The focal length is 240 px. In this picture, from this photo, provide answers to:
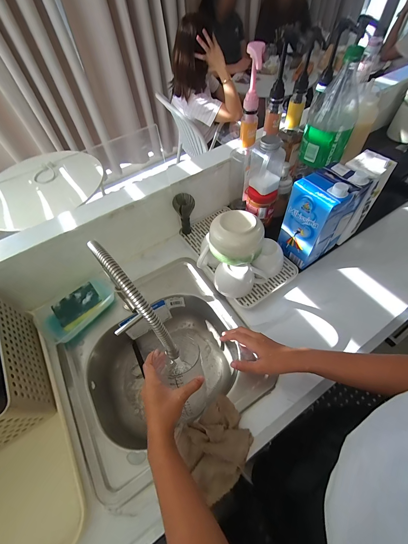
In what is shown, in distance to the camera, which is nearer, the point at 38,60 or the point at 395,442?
the point at 395,442

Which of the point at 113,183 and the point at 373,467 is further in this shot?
the point at 113,183

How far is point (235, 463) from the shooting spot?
1.238ft

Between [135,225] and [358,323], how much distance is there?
0.579m

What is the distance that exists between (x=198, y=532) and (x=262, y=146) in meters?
0.610

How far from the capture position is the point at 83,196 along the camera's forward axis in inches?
40.17

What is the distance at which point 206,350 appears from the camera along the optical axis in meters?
0.628

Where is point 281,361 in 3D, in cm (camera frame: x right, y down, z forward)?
(12.5, 14.6, 38.4)

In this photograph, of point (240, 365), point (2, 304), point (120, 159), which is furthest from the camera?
point (120, 159)

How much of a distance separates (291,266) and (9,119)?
1.730 metres

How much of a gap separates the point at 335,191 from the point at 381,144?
0.577 m

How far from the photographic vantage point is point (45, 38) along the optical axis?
120.4cm

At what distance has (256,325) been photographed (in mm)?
524

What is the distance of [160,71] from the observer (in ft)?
5.123

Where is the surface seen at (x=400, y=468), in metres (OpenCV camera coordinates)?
(0.171, 0.171, 0.207)

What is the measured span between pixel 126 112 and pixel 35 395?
1856mm

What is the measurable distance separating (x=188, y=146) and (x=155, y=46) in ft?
2.064

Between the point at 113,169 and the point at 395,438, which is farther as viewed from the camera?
the point at 113,169

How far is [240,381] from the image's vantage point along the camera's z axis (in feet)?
1.515

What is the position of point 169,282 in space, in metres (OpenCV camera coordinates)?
(-0.087, 0.028, 0.603)

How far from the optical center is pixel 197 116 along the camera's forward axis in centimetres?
120.1

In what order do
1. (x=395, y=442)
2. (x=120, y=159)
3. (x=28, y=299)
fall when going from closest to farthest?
1. (x=395, y=442)
2. (x=28, y=299)
3. (x=120, y=159)

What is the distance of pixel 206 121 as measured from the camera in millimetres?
1212
